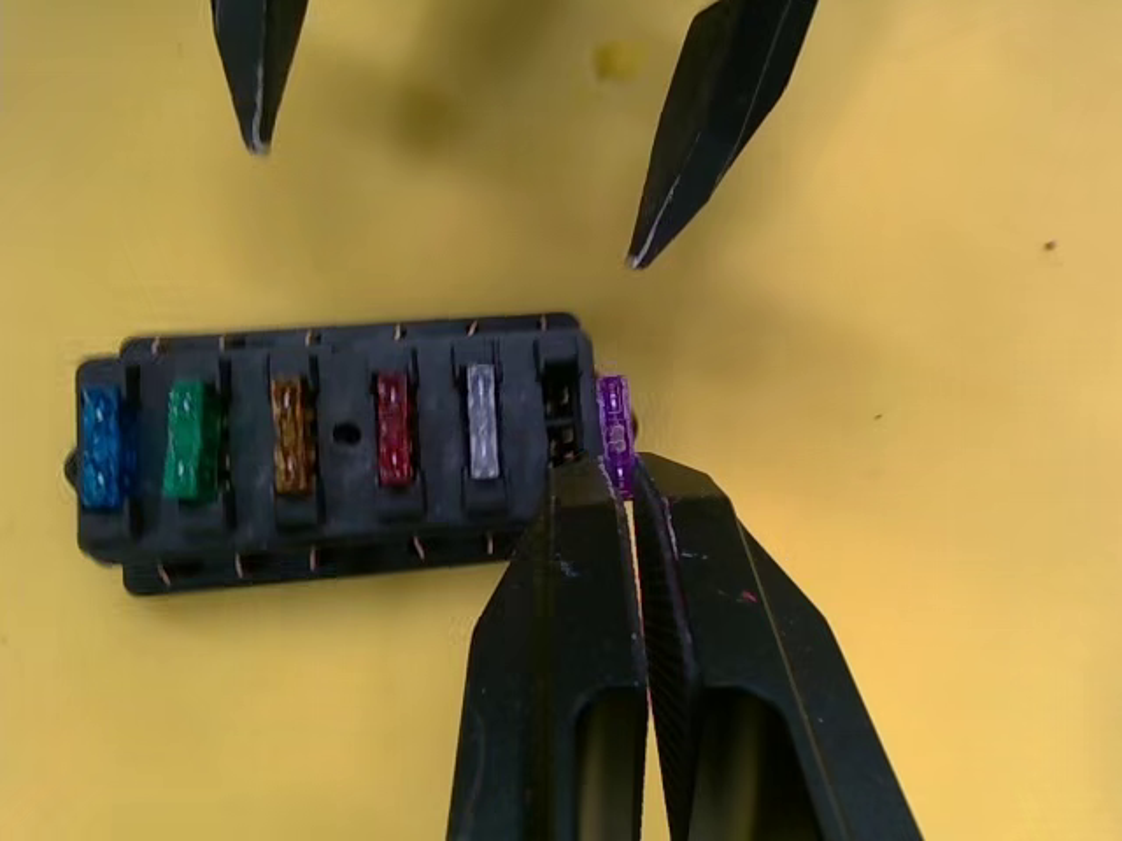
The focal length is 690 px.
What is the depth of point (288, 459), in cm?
12.2
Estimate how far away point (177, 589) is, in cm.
12.8
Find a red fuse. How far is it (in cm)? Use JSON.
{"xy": [395, 410], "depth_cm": 12.7}
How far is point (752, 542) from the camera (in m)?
0.074
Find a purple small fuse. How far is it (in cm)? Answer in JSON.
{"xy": [614, 395], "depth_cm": 13.2}
